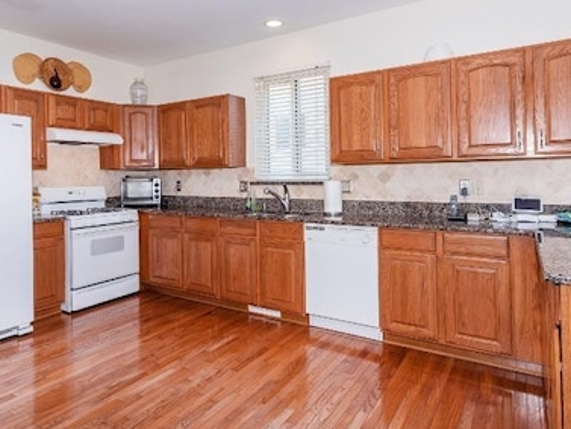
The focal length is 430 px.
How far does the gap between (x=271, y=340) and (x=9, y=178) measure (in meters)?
2.41

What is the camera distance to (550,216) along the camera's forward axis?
315 centimetres

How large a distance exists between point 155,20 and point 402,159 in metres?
2.46

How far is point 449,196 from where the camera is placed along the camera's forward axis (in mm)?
3527

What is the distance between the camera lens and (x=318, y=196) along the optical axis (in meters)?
4.17

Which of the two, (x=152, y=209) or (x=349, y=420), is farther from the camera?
(x=152, y=209)

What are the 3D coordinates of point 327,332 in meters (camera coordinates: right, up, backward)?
(0.32, -0.94, -3.50)

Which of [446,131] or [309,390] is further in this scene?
[446,131]

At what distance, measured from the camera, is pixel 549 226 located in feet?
9.59

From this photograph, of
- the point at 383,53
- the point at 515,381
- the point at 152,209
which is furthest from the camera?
the point at 152,209

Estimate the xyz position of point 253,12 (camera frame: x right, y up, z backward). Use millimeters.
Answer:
(-287, 1747, -3651)

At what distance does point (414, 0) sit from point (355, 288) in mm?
2388

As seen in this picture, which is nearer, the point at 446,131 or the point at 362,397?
the point at 362,397

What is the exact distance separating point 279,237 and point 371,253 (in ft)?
2.69

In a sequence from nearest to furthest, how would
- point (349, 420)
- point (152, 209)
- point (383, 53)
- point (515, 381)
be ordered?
point (349, 420) < point (515, 381) < point (383, 53) < point (152, 209)

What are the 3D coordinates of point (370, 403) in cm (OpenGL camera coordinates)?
(45, -103, -241)

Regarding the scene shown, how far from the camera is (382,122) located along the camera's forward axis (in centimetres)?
343

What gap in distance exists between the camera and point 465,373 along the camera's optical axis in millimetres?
2840

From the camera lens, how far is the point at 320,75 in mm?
4107

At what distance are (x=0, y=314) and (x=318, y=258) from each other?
252cm

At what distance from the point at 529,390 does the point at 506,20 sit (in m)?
2.54

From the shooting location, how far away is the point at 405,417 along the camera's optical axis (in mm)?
2288

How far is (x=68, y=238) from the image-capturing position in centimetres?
384
